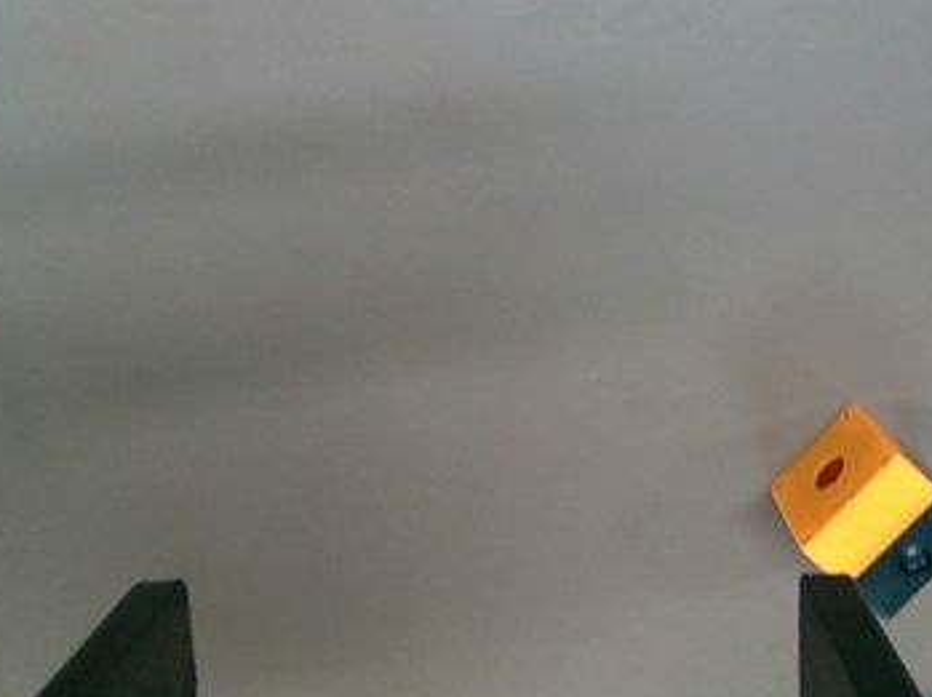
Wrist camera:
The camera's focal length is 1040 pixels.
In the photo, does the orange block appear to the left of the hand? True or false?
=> False.
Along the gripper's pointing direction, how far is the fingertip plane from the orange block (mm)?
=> Approximately 355 millimeters.
